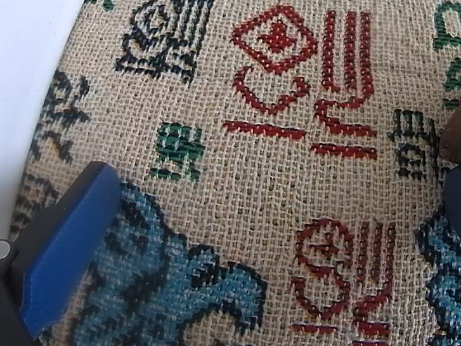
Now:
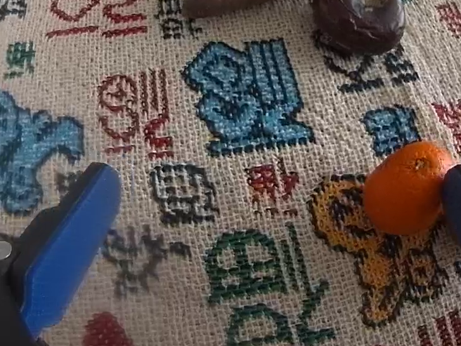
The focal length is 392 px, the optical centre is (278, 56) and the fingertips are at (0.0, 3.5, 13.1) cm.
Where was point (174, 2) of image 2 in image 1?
[416, 118]
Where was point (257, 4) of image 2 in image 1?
out of view
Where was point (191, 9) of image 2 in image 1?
[456, 153]
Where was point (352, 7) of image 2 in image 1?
out of view
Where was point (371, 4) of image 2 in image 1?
out of view
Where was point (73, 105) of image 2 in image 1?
[255, 251]
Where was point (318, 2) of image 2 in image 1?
out of view
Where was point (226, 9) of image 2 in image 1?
out of view
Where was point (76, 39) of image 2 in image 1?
[270, 146]
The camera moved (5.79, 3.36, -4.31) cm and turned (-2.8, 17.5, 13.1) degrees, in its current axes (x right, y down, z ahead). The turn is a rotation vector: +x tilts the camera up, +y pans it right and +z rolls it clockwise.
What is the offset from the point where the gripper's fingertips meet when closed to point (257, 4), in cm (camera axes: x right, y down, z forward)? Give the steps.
In image 1: out of view, so can't triangulate
Estimated depth ~ 17.1 cm
Right of the camera = (x - centre x) * depth / focal length = (257 - 278) * 17.1 / 392 = -0.9 cm
Down from the camera = (y - centre y) * depth / focal length = (4 - 56) * 17.1 / 392 = -2.3 cm
Offset = (right, down, depth) - fingertips = (-0.9, -2.3, 17.1) - (0.0, 3.5, 13.1) = (-0.9, -5.8, 4.0) cm
If I closed now, would that point be between the fingertips? no
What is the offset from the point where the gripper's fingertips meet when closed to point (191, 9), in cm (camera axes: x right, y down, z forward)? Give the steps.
In image 1: (456, 153)
Lens distortion: too large to triangulate
Estimated depth ~ 16.0 cm
Right of the camera ~ -3.7 cm
Down from the camera ~ -1.9 cm
Offset = (right, down, depth) - fingertips = (-3.7, -1.9, 16.0) - (0.0, 3.5, 13.1) = (-3.7, -5.4, 2.9) cm
If I closed now, would that point be between the fingertips? no
